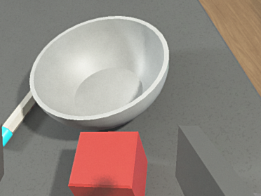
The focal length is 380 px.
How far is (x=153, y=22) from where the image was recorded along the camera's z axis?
34.5 centimetres

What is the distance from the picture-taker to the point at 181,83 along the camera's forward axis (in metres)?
0.29

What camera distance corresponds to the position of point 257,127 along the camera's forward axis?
25.6 cm

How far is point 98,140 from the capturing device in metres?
0.23

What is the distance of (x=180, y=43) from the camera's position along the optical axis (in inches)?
12.59

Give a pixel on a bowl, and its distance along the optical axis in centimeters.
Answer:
[100,72], 31.1 centimeters

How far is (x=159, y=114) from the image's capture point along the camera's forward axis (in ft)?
0.91

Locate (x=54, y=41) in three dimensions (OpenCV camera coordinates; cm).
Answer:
(-6.0, -4.5, 29.5)

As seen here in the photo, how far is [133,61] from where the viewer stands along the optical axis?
305 millimetres

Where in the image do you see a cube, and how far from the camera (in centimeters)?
(109, 173), 21.2 centimeters

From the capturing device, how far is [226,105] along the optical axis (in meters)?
0.27
